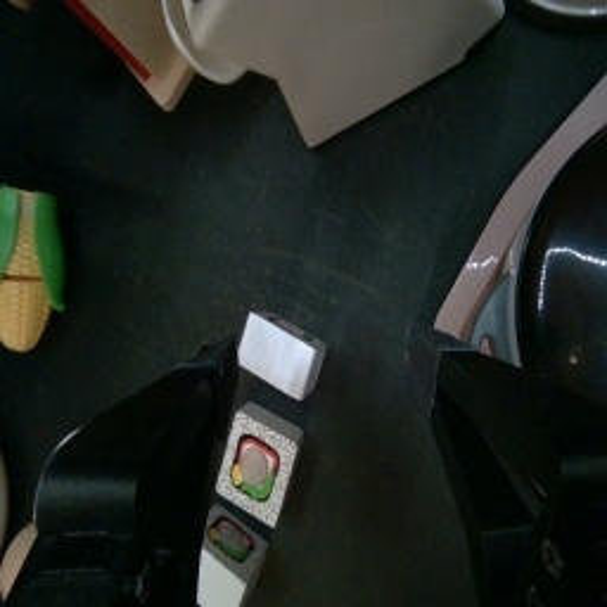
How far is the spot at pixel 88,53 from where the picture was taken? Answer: approx. 271 mm
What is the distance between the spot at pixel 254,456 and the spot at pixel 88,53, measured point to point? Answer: approx. 249 mm
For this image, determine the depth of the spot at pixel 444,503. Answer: approx. 205 mm
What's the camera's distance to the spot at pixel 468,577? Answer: approx. 201 mm
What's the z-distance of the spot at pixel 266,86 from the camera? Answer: approx. 235 mm
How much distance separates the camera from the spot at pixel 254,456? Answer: approx. 206 mm
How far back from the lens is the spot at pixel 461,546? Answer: approx. 201 mm
